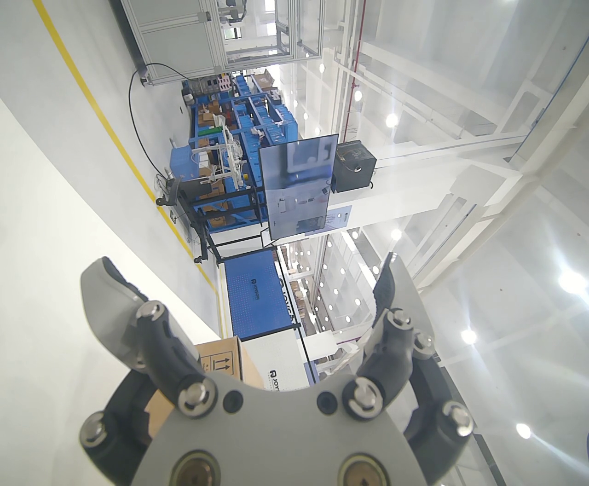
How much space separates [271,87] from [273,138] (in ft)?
7.300

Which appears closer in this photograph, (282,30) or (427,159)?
(282,30)

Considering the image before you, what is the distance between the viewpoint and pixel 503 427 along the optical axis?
360.3 cm

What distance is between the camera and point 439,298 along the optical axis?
4.977 meters

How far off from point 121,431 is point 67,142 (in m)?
1.588

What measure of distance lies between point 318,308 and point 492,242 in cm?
423.7

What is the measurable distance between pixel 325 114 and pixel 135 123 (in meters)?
4.407

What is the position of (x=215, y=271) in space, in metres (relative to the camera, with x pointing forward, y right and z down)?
(3.631, -1.099, 0.408)

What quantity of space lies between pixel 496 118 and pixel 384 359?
575.9 centimetres

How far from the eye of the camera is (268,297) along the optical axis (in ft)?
11.470

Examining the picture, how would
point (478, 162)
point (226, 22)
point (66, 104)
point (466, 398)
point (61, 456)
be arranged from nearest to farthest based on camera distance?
point (61, 456) → point (66, 104) → point (226, 22) → point (478, 162) → point (466, 398)

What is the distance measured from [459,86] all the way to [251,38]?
141.91 inches

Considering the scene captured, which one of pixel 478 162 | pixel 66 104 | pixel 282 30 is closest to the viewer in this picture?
pixel 66 104

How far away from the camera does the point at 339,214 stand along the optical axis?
3.770 metres

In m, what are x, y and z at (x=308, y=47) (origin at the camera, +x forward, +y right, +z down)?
(2.671, 0.334, -2.524)

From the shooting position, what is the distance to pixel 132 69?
2070 millimetres

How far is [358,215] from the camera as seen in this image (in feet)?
12.804

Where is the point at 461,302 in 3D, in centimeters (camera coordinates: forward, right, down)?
(470.5, 397.6, 122.0)

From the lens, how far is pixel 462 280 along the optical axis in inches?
185.41

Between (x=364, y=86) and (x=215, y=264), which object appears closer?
(x=215, y=264)

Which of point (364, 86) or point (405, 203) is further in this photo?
point (364, 86)

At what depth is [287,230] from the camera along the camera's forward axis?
307.4 centimetres

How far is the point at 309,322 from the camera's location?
5953 mm
